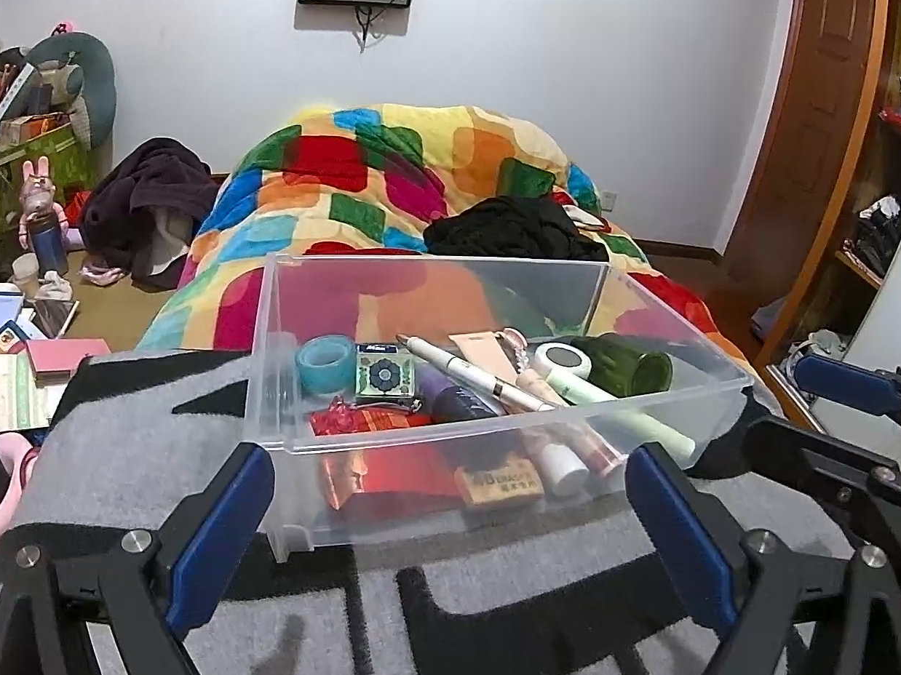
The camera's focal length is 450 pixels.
Is the blue tape roll at x=327, y=360 thinner than 9 centimetres across?
Yes.

How should the white pen at x=472, y=376 be displaced, using the camera's left/right, up/down and forward/back directions, so that it sits where the blue tape roll at x=327, y=360 is? (Unit: cm)
Left by 9.1 centimetres, up by 0.8 centimetres and forward by 1.5 centimetres.

